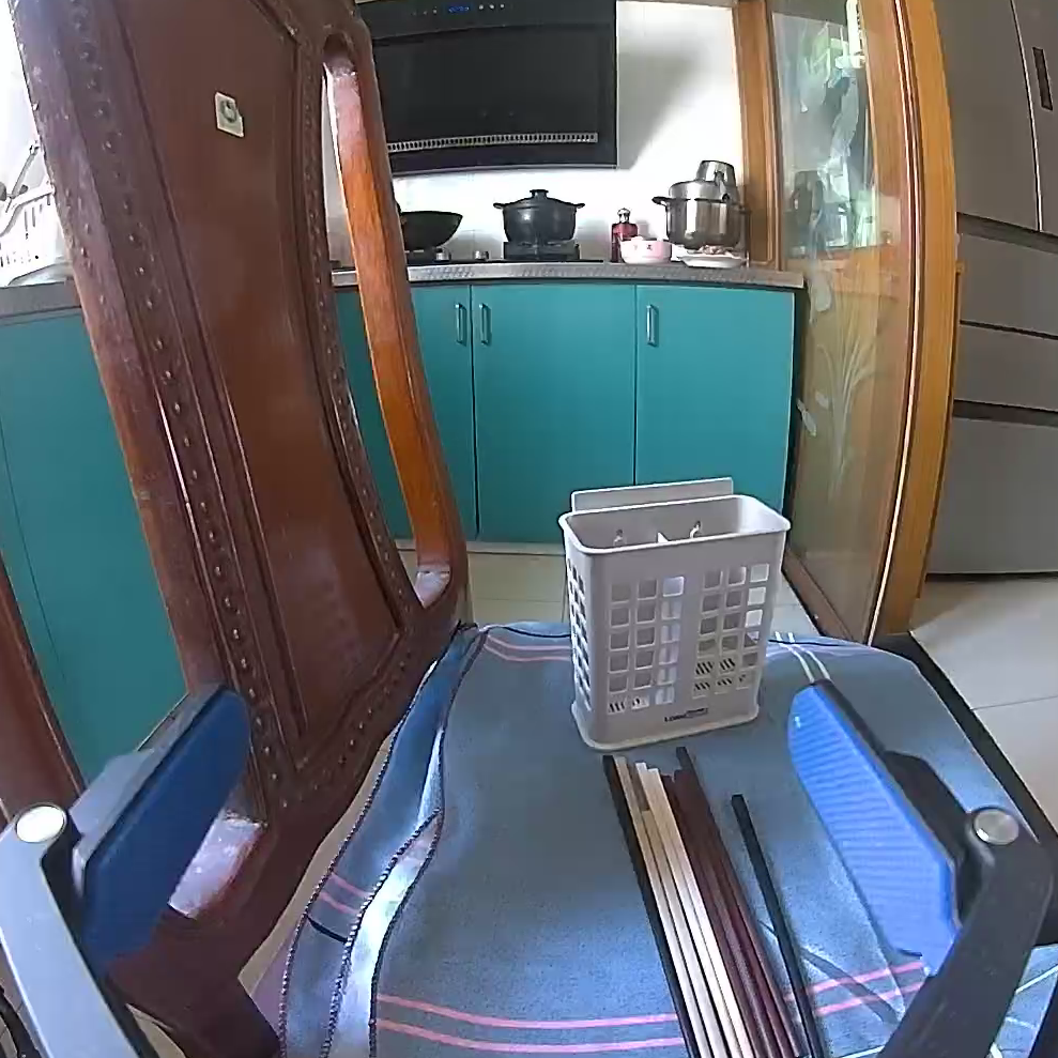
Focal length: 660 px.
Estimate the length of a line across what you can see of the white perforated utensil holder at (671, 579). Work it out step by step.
Actual size ≈ 17.8 cm
Edges: (671, 484), (688, 733)
Size in the image = sqrt((688 - 671)^2 + (733 - 484)^2) = 250 px
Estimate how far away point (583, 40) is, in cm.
155.0
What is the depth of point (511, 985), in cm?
24.9
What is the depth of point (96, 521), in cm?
81.3
